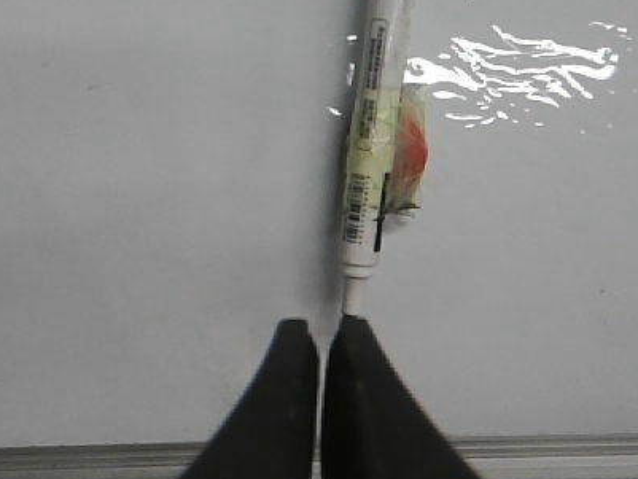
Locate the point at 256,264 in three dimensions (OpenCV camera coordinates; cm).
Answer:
(-2.3, 0.9, 28.9)

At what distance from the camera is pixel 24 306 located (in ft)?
0.95

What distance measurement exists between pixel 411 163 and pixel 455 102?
31 millimetres

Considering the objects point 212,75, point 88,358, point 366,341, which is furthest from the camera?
point 88,358

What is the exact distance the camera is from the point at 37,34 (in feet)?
0.87

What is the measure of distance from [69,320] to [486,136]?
0.540 ft

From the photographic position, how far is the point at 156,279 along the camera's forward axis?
0.945ft

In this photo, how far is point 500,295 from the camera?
295 mm

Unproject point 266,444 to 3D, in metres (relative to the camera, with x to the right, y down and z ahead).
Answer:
(-0.005, 0.020, 0.082)

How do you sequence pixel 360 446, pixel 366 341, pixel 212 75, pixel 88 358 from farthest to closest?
pixel 88 358
pixel 212 75
pixel 366 341
pixel 360 446

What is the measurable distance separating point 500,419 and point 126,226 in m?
0.16

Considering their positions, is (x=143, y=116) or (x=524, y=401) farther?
(x=524, y=401)

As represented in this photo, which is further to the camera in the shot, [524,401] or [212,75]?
[524,401]

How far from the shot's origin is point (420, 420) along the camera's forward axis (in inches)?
3.46

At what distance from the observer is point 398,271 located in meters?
0.29

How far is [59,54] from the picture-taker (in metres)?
0.27

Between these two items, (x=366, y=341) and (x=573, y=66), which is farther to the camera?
(x=573, y=66)

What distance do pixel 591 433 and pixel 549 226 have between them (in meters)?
0.08

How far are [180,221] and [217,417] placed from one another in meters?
0.08

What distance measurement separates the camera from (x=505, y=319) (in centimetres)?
29.8

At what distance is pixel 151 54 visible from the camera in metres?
0.27

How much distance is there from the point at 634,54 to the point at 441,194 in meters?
0.08

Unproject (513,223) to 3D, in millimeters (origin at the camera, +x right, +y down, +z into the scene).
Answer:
(71, -6, 288)
